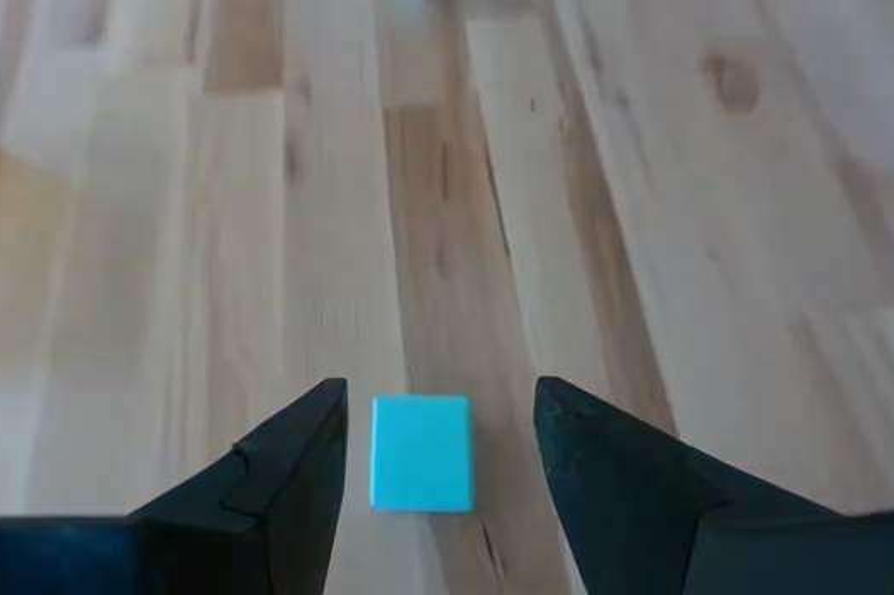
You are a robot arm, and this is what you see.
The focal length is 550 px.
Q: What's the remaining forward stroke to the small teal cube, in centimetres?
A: Approx. 3.9 centimeters.
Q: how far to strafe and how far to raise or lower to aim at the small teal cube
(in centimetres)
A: Left: 0.3 centimeters, down: 3.5 centimeters.
